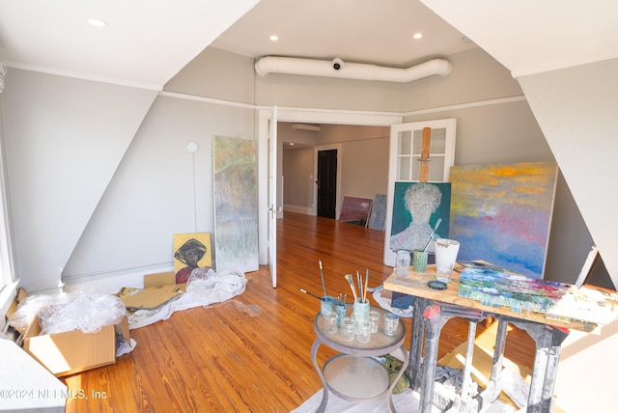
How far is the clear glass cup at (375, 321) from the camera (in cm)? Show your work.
Edges: (374, 310), (374, 333)
Actual size: about 12.8 cm
Apparent size = 333 - 310 = 23 px
Focal length: about 280 px
Distance from the camera = focal length * actual size / apparent size = 280 * 12.8 / 23 = 155.8 cm
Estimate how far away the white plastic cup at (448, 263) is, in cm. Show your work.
Edges: (448, 239), (438, 280)
Actual size: about 24.1 cm
Apparent size = sqrt((448 - 438)^2 + (280 - 239)^2) = 42 px
Distance from the camera = focal length * actual size / apparent size = 280 * 24.1 / 42 = 160.7 cm
